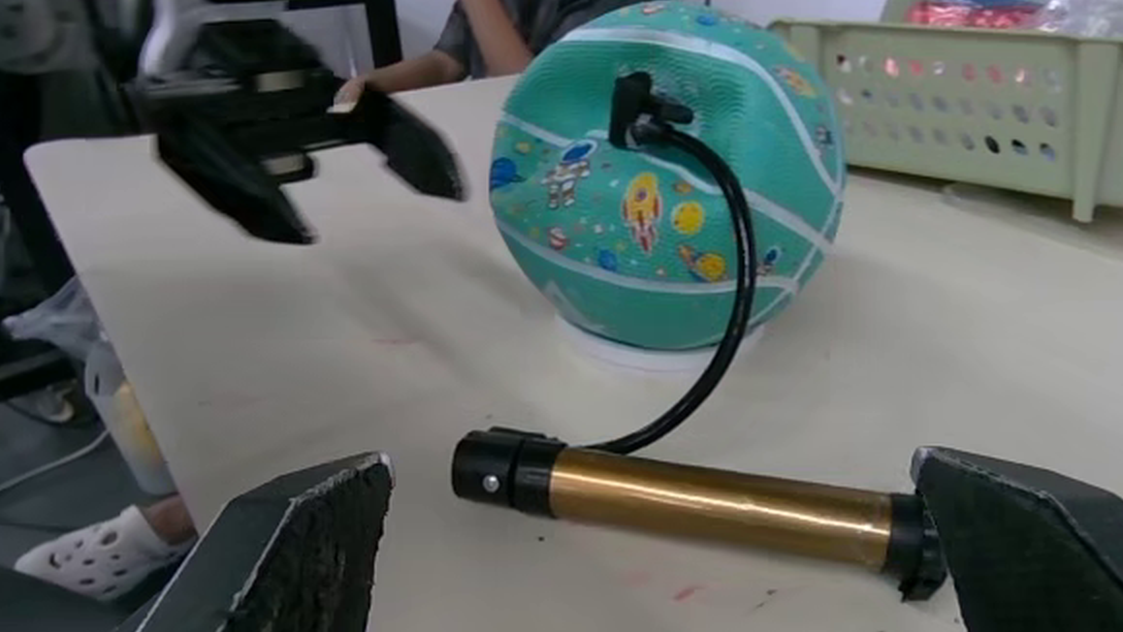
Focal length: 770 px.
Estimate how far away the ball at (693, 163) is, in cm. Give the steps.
True size ≈ 16.4 cm
Edge pixels: (513, 254), (828, 97)
Size in the image = √((828 − 513)² + (254 − 97)²) = 352 px
Distance from the camera = focal length × true size / size in the image = 770 × 16.4 / 352 = 35.9 cm
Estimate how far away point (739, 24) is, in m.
0.341
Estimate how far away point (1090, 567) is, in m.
0.067
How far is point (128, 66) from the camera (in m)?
0.324
